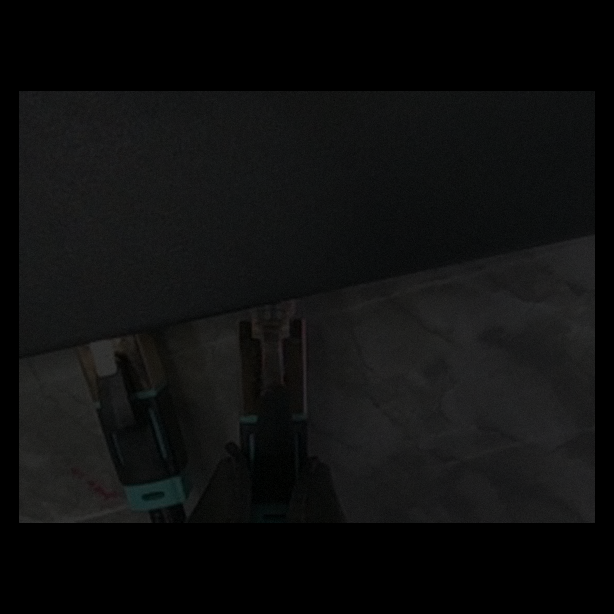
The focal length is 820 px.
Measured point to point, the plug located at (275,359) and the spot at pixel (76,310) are 3.3 centimeters apart.
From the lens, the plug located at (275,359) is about 13.6 centimeters away.
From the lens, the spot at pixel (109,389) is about 13.8 centimeters away.
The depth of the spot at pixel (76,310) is 12.9 centimeters.
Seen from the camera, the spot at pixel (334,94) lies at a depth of 11.9 centimeters.
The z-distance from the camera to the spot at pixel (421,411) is 15.6 centimeters.
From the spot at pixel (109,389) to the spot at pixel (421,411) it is 5.9 centimeters.
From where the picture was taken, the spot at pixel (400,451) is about 15.9 centimeters away.
